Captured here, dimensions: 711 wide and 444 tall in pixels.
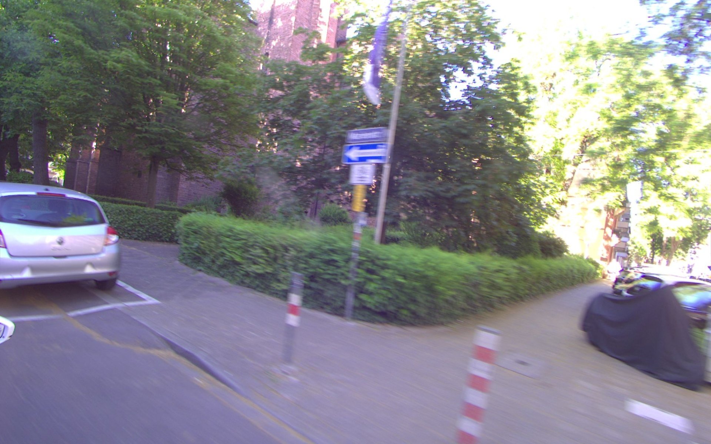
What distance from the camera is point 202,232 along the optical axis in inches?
318

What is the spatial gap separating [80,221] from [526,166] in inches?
391

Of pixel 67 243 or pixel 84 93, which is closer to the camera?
pixel 67 243

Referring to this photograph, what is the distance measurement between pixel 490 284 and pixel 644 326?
111 inches

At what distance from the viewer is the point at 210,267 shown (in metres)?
7.86

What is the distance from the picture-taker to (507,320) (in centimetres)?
778

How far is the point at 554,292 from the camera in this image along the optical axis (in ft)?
49.1

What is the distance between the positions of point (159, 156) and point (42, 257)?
1107cm

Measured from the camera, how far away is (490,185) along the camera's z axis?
35.5 feet

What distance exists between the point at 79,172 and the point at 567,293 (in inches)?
2283

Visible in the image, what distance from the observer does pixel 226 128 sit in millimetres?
13132

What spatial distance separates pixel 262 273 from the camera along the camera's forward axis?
6.70m

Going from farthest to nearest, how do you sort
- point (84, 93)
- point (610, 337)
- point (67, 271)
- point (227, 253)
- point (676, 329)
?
point (84, 93) > point (227, 253) > point (610, 337) > point (676, 329) > point (67, 271)

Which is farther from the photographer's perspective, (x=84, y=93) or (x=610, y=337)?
(x=84, y=93)

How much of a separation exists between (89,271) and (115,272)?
36 cm

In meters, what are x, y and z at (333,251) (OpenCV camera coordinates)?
(-0.38, 0.31, 5.91)

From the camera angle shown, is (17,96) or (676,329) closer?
(676,329)

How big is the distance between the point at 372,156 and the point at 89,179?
175 ft

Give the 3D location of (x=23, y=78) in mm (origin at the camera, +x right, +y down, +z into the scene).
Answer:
(-11272, -4970, 12338)

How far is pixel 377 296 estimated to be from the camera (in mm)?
5659

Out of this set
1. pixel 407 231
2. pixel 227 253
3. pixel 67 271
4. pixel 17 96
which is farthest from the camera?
pixel 407 231

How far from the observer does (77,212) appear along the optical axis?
6.20 m

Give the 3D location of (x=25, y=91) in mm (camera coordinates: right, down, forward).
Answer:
(-11025, -4508, 12152)
